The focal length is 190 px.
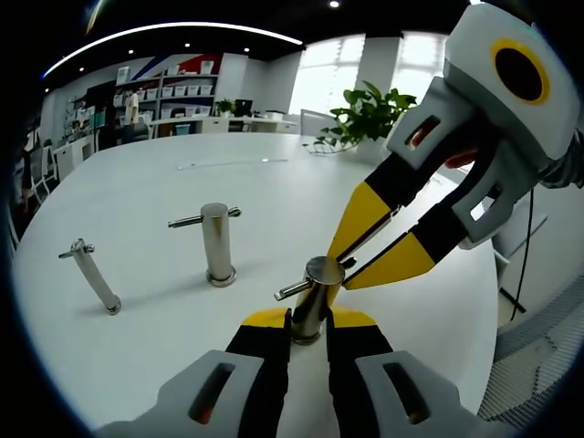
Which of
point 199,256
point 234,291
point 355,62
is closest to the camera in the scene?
point 234,291

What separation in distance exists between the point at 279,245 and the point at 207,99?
17.220 feet

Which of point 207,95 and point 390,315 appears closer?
point 390,315

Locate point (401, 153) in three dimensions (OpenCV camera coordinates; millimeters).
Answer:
(48, -34, 82)

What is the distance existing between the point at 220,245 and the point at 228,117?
319.1cm

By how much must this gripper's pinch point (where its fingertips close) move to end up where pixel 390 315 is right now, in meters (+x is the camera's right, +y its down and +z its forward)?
(0.072, 0.022, 0.029)

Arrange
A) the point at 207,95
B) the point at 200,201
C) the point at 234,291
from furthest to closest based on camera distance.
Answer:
1. the point at 207,95
2. the point at 200,201
3. the point at 234,291

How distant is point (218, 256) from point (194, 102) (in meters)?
5.229

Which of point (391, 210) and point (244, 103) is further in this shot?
point (244, 103)

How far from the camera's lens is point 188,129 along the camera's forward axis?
3.522m

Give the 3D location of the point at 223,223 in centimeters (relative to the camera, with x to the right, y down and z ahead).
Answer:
(-5.2, 0.0, 11.6)

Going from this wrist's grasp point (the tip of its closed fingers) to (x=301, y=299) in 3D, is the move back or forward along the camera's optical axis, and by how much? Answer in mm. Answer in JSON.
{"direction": "back", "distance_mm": 19}

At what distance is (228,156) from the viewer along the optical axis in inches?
18.45

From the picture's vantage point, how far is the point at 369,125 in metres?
0.645

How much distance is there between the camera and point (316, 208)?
0.954ft

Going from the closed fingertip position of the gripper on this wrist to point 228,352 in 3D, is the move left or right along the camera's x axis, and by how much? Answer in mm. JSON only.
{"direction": "left", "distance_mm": 32}

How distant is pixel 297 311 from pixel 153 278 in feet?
0.419

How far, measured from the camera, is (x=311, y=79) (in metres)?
3.182

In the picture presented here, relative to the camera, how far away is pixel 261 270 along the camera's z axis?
16.6 centimetres

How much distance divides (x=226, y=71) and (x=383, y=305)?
5.757 meters

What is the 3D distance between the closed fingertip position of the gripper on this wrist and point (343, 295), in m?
0.053

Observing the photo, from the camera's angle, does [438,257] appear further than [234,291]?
No

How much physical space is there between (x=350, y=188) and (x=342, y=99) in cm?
314.9

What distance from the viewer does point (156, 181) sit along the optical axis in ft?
0.917

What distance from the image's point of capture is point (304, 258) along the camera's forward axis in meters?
0.191

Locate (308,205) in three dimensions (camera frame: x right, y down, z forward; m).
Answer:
(0.008, -0.027, 0.296)

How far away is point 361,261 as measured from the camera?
0.203 metres
